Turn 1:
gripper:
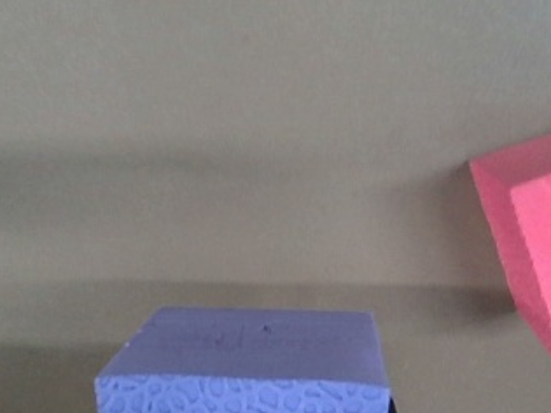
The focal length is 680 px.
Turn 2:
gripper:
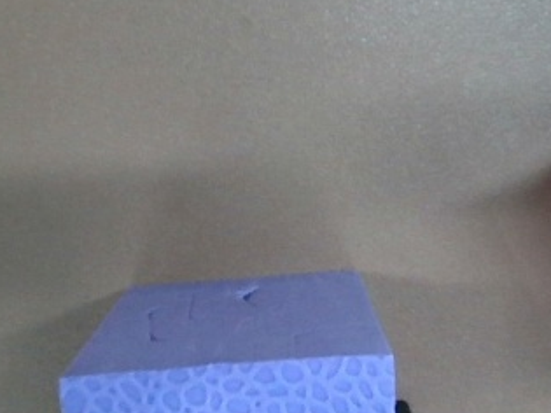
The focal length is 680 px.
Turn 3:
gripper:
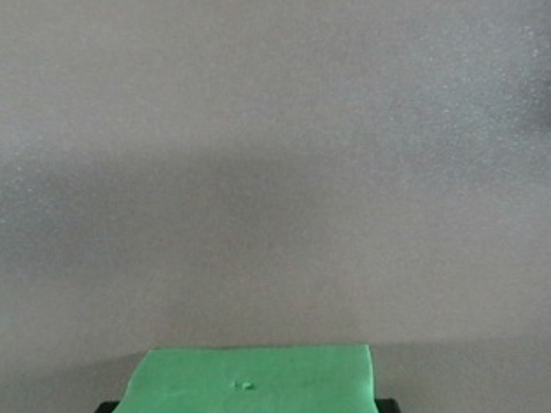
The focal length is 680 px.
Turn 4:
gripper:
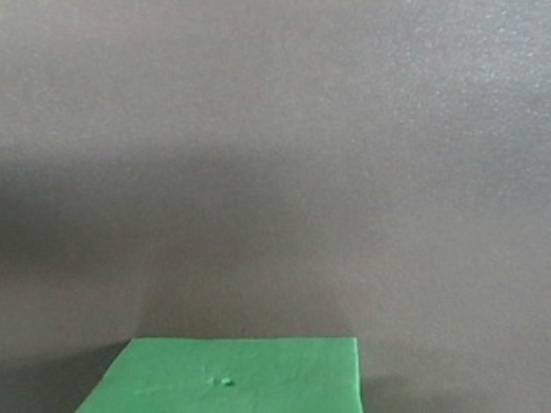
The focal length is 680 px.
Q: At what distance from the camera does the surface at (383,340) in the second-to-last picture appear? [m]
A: 0.185m
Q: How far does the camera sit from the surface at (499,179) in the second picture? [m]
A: 0.175m
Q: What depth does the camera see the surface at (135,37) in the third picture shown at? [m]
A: 0.181m
